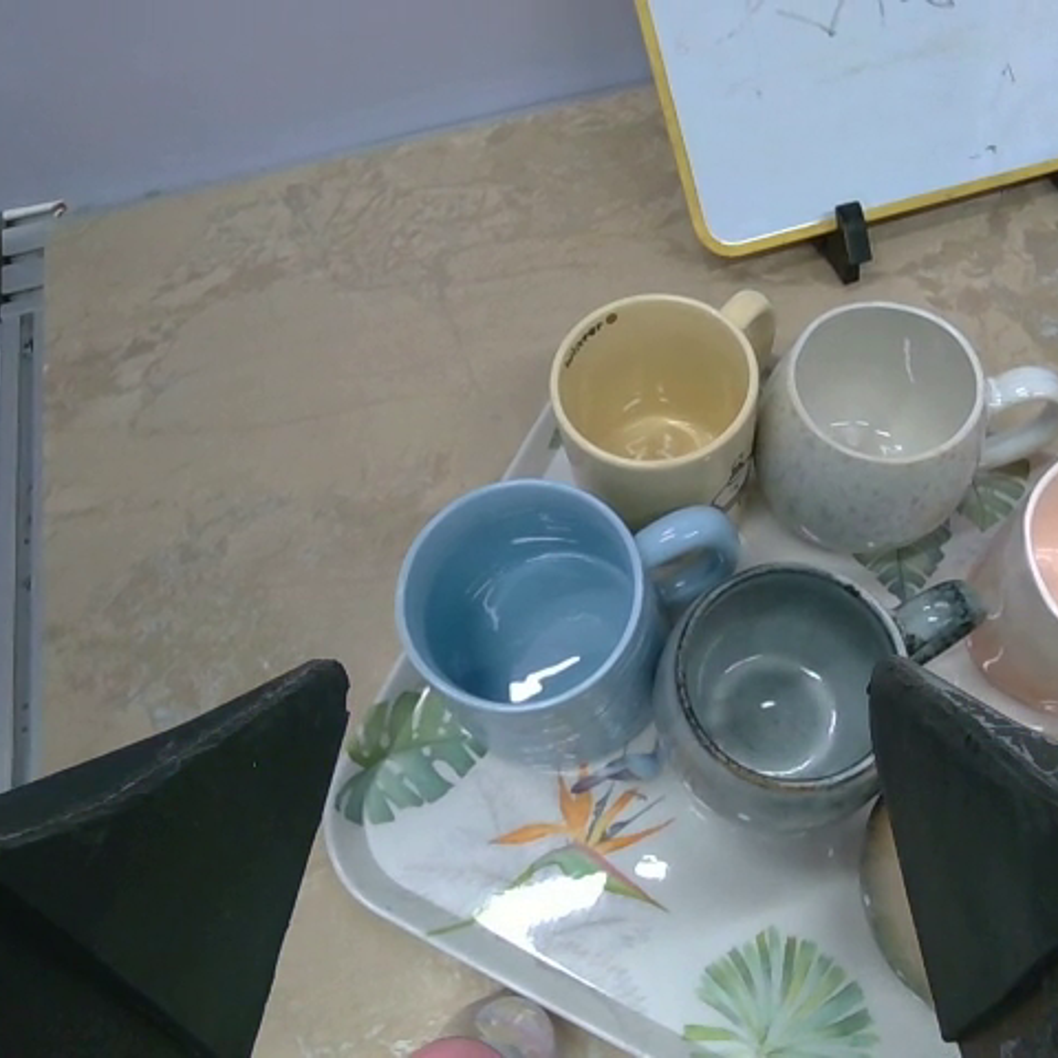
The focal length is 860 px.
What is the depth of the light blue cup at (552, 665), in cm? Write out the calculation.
Real size ≈ 11.1 cm
Opposite edges: (536, 764), (581, 490)
Apparent size = sqrt((581 - 536)^2 + (764 - 490)^2) = 278 px
Distance from the camera = focal length * real size / apparent size = 860 * 11.1 / 278 = 34.3 cm
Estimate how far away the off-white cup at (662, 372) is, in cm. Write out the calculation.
Real size ≈ 8.9 cm
Opposite edges: (659, 295), (668, 513)
Apparent size = sqrt((668 - 659)^2 + (513 - 295)^2) = 218 px
Distance from the camera = focal length * real size / apparent size = 860 * 8.9 / 218 = 35.1 cm
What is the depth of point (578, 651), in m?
0.382
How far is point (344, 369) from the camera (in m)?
0.459
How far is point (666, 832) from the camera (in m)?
0.355
